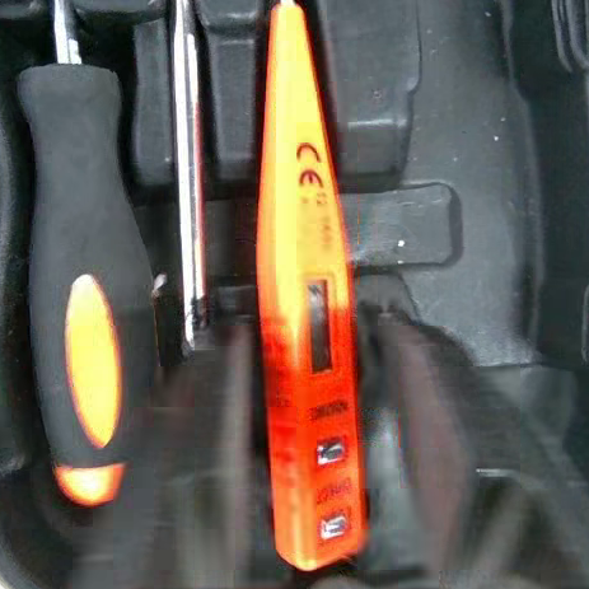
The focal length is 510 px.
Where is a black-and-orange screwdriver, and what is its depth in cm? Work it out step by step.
Location: (90, 274)
Edges: (31, 255), (144, 248)
Span in the image = sqrt((144 - 31)^2 + (255 - 248)^2) = 113 px
Physical span: about 2.1 cm
Depth = focal length * physical span / span in the image = 510 * 2.1 / 113 = 9.5 cm
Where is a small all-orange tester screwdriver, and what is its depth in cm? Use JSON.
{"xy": [303, 272], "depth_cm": 11.3}
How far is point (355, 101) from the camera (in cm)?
10.1
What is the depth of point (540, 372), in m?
0.12
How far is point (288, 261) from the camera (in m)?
0.11
